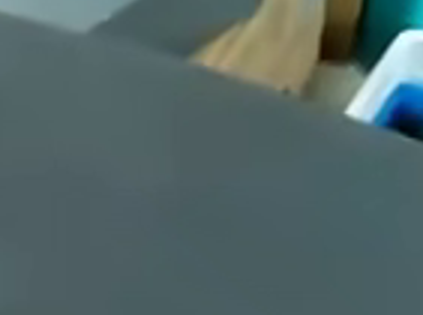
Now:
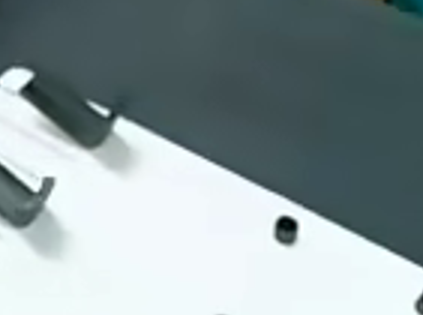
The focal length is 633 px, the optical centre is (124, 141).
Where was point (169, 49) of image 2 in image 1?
[91, 255]
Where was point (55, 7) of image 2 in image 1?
out of view
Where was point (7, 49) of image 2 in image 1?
out of view
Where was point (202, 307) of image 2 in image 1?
out of view
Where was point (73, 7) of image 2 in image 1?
out of view
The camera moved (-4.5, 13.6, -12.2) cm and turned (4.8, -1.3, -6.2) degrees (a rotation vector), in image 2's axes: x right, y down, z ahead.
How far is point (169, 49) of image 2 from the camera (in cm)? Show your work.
Match in image 1: (91, 255)
Lens distortion: small
Corrected for the turn = (91, 255) rotated by (-4.8, 1.3, 6.2) degrees = (90, 307)
Disparity in y = 307 - 49 = 258 px
Pixels from centre = 307 - 141 = 166 px
Depth = (focal length * move down - pixels from centre * move ahead) / disparity = (633 * 13.6 - 166 * (-12.2)) / 258 = (8608.8 - (-2025.2)) / 258 = 10634 / 258 = 41.2 cm
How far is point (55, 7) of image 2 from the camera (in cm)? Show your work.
Match in image 1: out of view, so can't triangulate
Depth ≈ 44.7 cm
